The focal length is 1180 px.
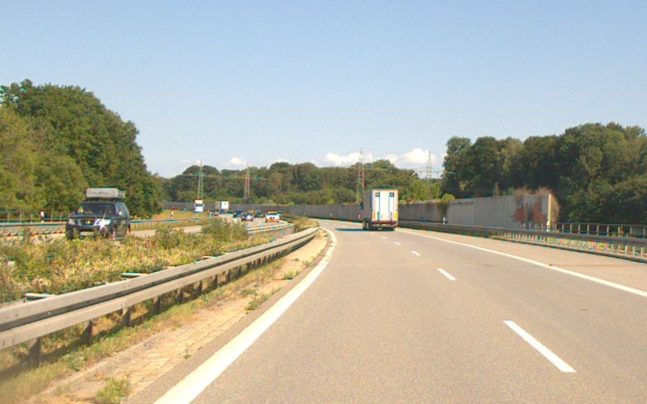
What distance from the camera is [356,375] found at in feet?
37.7

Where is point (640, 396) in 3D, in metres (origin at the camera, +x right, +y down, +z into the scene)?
(2.75, 1.61, 10.07)

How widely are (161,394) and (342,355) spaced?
10.6 feet

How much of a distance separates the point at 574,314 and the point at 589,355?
5.96 meters

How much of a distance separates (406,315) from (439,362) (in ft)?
19.5

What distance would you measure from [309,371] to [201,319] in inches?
254

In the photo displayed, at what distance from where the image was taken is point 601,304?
2083cm

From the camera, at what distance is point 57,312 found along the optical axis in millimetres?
10704

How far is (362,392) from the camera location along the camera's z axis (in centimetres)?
1032

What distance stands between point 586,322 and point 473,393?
758cm

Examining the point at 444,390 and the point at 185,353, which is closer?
the point at 444,390

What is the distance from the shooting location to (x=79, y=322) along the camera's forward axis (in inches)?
443

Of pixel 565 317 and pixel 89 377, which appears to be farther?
pixel 565 317

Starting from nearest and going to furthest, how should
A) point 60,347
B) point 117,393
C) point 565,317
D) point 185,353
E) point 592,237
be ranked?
point 117,393
point 60,347
point 185,353
point 565,317
point 592,237

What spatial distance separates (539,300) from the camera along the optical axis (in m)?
22.2

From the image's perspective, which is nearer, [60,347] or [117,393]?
[117,393]

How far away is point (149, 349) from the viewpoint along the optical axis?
14218 mm

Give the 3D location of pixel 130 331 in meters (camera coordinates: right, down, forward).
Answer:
(-2.28, 1.46, 14.26)

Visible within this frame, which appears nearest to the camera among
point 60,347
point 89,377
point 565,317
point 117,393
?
point 117,393

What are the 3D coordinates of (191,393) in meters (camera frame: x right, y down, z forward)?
(-1.14, 1.59, 10.43)

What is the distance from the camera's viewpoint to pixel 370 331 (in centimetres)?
1592

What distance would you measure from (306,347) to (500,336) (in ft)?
9.14

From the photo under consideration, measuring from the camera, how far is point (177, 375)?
457 inches
